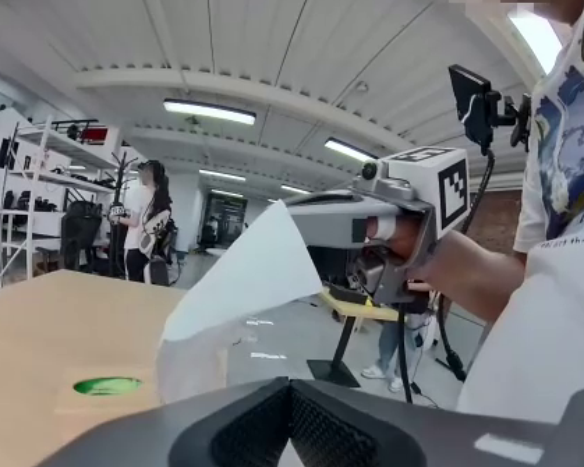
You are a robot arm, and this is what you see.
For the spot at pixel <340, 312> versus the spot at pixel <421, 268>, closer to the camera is the spot at pixel <421, 268>.
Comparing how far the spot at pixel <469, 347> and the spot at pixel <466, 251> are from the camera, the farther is the spot at pixel <469, 347>.
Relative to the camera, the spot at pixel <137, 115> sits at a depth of ten feet.
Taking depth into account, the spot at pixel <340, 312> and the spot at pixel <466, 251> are four feet apart.
